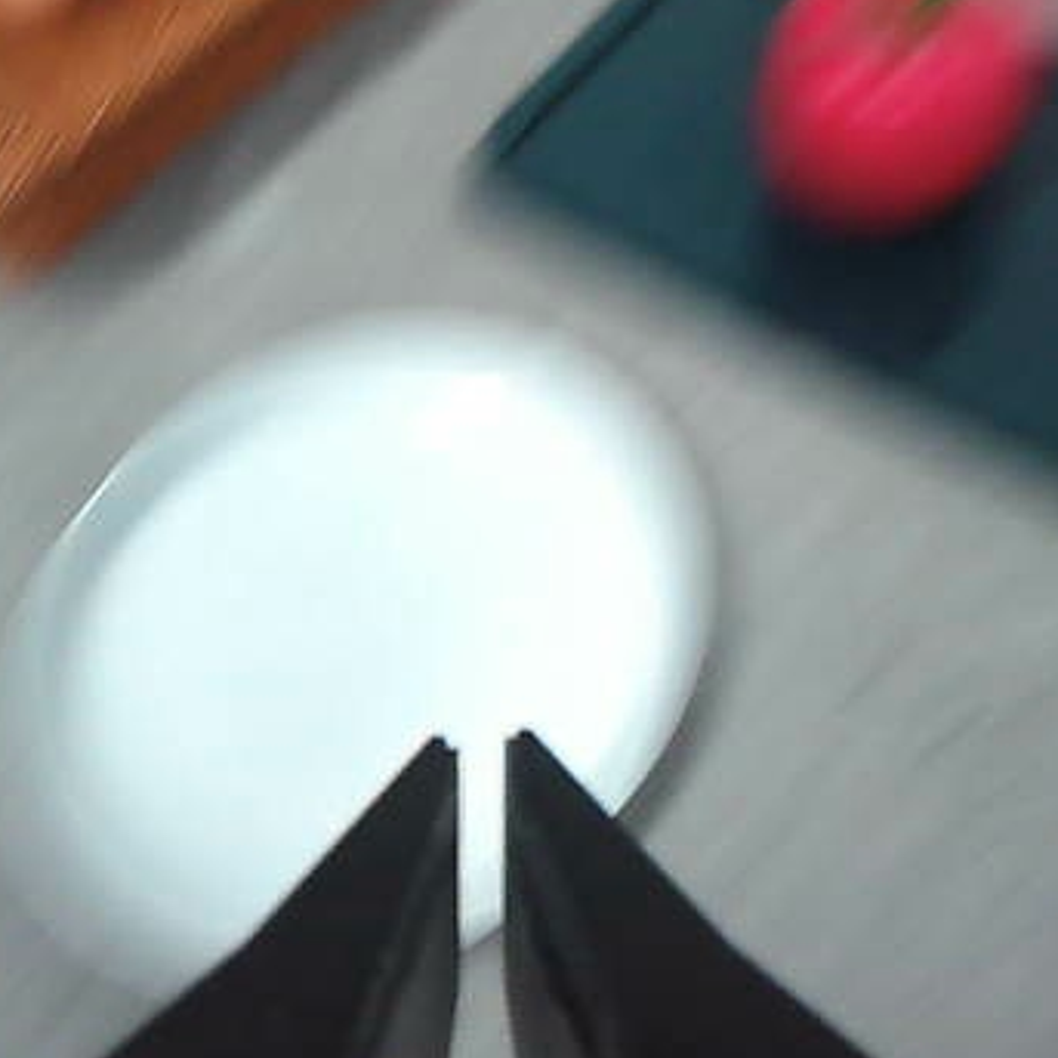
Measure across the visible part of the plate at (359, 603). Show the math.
True size: about 22.4 cm
Opposite edges: (63, 940), (621, 382)
Size in pixels = sqrt((621 - 63)^2 + (940 - 382)^2) = 789 px
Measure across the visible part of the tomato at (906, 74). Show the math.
True size: about 7.9 cm
Opposite edges: (782, 13), (1019, 131)
Size in pixels = sqrt((1019 - 782)^2 + (131 - 13)^2) = 265 px
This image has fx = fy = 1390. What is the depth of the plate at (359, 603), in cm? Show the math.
Distance from the camera = focal length * true size / size in pixels = 1390 * 22.4 / 789 = 39.5 cm
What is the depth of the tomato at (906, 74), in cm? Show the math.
Distance from the camera = focal length * true size / size in pixels = 1390 * 7.9 / 265 = 41.4 cm
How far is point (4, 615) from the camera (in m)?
0.42
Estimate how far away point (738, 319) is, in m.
0.44
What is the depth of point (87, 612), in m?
0.40
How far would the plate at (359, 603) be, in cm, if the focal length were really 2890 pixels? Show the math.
Distance from the camera = focal length * true size / size in pixels = 2890 * 22.4 / 789 = 82.0 cm
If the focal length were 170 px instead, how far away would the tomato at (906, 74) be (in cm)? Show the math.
Distance from the camera = focal length * true size / size in pixels = 170 * 7.9 / 265 = 5.1 cm
